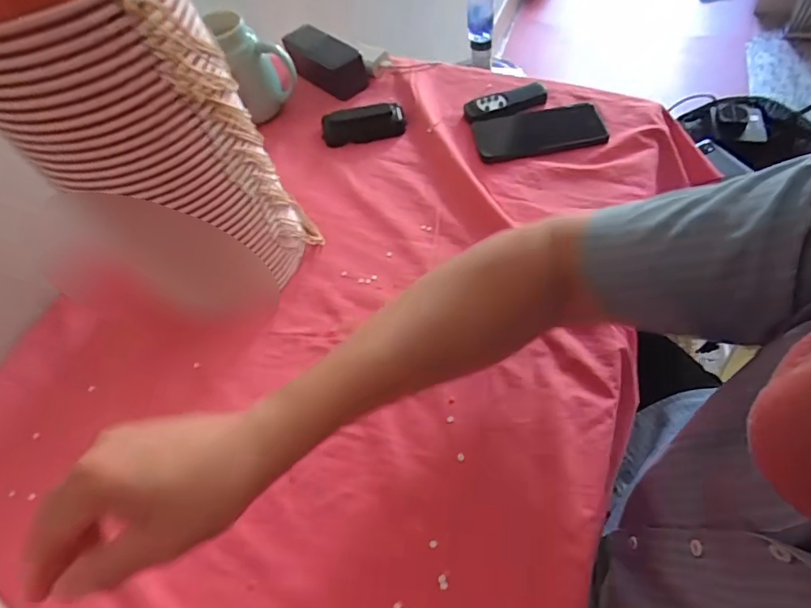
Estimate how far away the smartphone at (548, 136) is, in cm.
61.2
